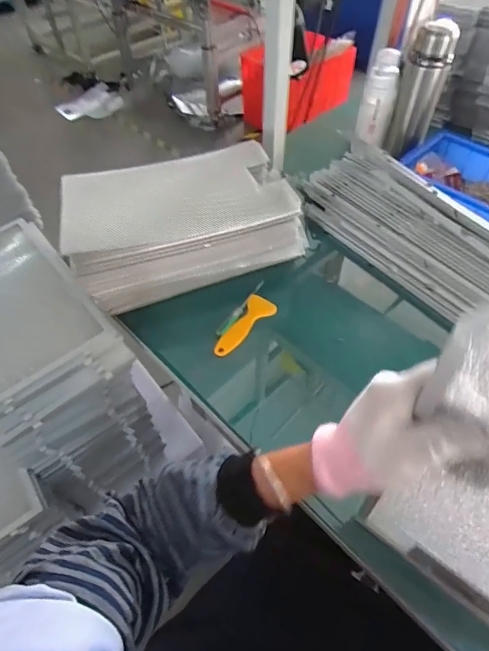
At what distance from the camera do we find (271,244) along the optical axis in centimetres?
66.2

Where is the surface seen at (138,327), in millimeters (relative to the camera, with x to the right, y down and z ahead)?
(-189, 3, 727)

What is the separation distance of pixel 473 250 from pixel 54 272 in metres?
0.922

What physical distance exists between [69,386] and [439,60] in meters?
0.881

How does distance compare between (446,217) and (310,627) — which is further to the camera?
(446,217)

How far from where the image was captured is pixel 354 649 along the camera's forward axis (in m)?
0.499

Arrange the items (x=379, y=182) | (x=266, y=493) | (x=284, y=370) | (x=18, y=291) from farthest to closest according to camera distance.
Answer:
(x=284, y=370)
(x=18, y=291)
(x=379, y=182)
(x=266, y=493)

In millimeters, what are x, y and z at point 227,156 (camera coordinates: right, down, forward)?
(-27, -270, 649)

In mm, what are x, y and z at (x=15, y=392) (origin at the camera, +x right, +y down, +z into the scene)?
(-299, 88, 529)

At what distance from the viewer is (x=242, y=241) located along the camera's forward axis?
0.644 m

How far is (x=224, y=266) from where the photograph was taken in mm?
674

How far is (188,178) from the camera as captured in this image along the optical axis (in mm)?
643

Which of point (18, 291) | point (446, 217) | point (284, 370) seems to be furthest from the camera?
point (284, 370)

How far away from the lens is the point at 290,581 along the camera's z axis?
524 millimetres

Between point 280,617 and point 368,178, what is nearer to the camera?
point 280,617

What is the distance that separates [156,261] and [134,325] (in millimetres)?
149

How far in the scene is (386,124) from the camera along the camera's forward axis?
2.879 feet

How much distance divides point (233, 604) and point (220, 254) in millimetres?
484

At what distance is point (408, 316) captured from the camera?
0.700 m

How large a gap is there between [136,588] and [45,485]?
0.519m

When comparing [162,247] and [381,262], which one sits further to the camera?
[381,262]

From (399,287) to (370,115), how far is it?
1.373 ft

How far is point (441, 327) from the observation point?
2.228ft
